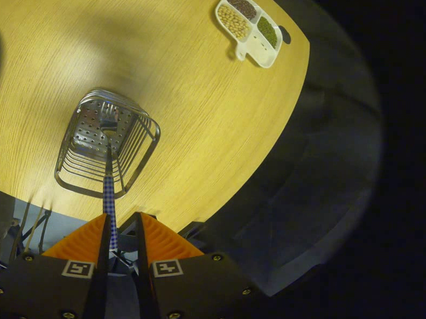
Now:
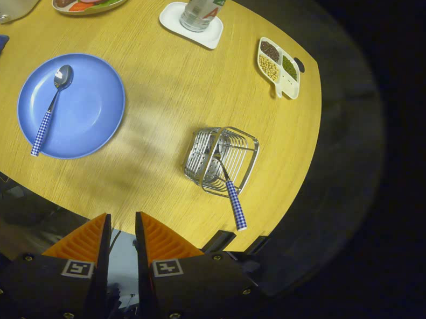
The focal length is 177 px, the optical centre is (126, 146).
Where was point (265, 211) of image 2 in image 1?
[199, 196]
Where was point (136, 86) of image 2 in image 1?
[18, 40]
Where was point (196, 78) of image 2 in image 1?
[102, 21]
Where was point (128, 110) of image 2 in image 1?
[6, 72]
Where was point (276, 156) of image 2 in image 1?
[220, 135]
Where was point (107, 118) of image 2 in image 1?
out of view
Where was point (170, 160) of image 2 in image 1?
[55, 130]
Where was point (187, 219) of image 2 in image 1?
[87, 197]
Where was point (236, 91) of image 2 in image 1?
[167, 40]
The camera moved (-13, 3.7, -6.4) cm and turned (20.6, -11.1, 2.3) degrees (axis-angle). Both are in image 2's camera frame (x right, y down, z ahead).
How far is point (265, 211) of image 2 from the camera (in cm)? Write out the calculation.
In image 1: (199, 196)
Lens distortion: too large to triangulate
Depth by eye ≈ 30.2 cm
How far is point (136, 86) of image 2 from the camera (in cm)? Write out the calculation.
In image 1: (18, 40)
Lens distortion: too large to triangulate
Depth by eye ≈ 29.7 cm
